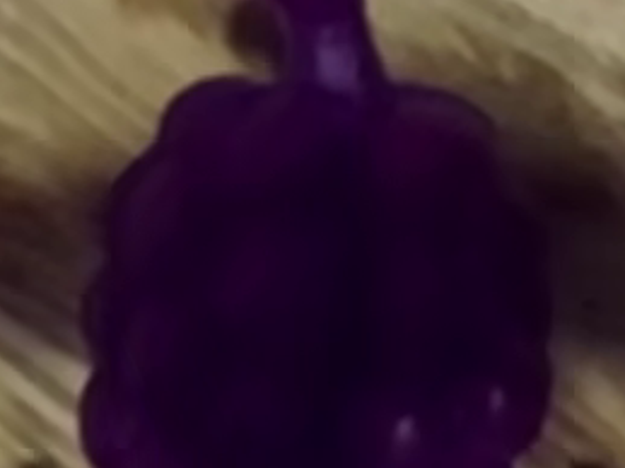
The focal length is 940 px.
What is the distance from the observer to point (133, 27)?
0.172m

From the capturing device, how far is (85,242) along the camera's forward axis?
17.9 centimetres

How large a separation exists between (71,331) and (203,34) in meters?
0.065

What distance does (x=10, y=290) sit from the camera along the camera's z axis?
0.184m

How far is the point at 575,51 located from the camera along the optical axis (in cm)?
15.9

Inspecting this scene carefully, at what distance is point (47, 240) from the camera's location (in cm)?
18.1

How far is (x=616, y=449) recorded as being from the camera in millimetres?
171

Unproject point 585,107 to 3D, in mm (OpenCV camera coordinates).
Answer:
(48, -23, 161)

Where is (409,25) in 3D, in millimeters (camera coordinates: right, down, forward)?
(17, -37, 163)

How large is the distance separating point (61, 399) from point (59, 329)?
0.015 metres

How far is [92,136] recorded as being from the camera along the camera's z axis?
0.176m

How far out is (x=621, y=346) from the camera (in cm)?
16.7

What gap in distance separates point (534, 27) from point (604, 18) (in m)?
0.013

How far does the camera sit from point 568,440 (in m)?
0.172

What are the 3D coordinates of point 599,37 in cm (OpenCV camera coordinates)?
(5.1, -3.5, 15.8)
